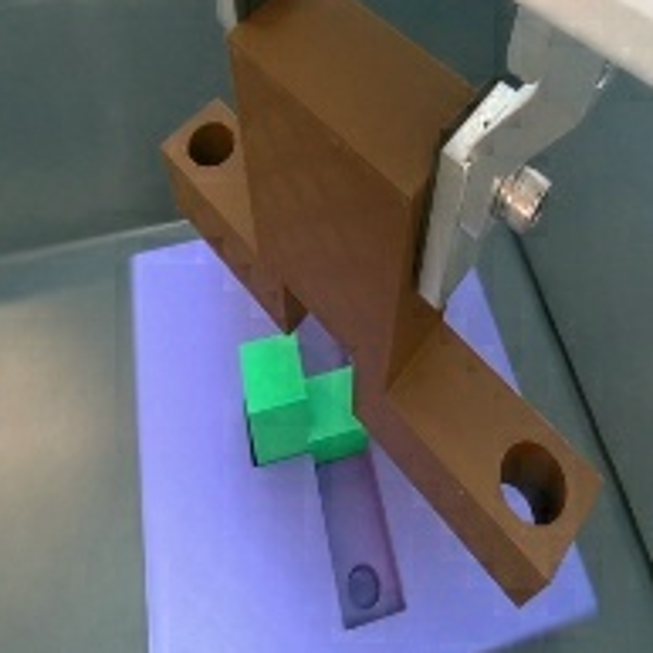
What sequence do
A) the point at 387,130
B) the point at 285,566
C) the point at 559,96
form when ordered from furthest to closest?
the point at 285,566 > the point at 387,130 > the point at 559,96

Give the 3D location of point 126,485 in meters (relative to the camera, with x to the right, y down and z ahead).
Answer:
(-0.133, 0.079, 0.354)

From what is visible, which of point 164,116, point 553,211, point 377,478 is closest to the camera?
point 377,478

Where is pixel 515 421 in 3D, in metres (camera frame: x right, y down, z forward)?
(0.060, 0.022, 0.168)

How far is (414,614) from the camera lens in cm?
27.9

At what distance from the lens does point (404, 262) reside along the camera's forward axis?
0.409 feet

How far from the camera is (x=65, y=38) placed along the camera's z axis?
346 millimetres

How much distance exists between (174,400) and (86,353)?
11.3 centimetres

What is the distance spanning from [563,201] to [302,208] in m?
0.332

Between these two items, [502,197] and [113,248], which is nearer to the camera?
[502,197]

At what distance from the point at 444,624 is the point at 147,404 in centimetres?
19.1

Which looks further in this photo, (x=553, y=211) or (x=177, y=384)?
(x=553, y=211)

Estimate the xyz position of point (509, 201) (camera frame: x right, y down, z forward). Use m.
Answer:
(0.038, -0.020, 0.108)

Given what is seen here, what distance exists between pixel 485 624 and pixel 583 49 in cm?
24.7

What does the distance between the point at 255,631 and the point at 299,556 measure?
1.38 inches

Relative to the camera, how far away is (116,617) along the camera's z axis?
1.060 ft

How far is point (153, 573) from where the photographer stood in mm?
282

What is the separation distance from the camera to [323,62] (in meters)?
0.125

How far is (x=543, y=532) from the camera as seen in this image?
0.504 feet

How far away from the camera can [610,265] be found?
380 millimetres

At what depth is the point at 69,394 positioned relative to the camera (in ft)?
1.237

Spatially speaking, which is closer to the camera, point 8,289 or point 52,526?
point 52,526

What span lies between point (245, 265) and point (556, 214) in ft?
0.988
